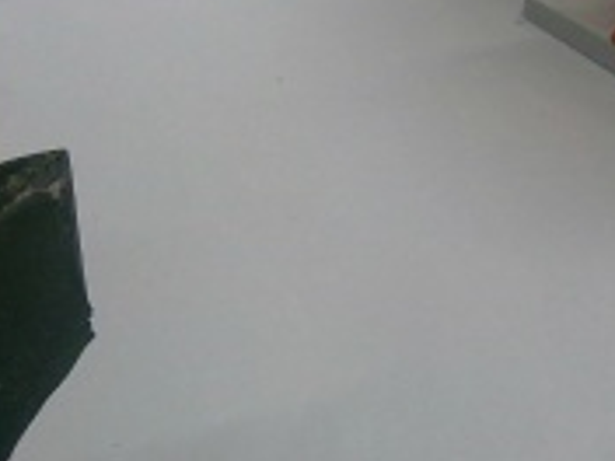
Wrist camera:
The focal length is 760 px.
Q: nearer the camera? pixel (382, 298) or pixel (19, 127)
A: pixel (382, 298)
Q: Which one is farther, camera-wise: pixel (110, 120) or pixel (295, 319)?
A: pixel (110, 120)
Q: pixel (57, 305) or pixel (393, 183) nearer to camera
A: pixel (57, 305)
